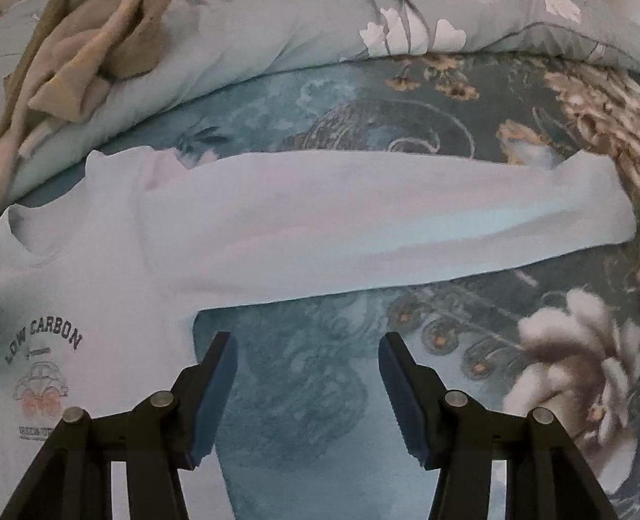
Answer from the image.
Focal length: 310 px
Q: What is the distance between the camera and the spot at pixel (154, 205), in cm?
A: 22.5 centimeters
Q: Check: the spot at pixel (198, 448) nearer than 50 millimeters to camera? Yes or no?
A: no
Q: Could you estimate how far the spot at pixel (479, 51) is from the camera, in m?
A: 0.270 meters
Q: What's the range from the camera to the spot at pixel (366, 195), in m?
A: 0.205 meters
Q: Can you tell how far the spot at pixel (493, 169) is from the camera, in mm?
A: 201 millimeters
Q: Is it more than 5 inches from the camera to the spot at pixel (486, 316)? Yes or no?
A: yes
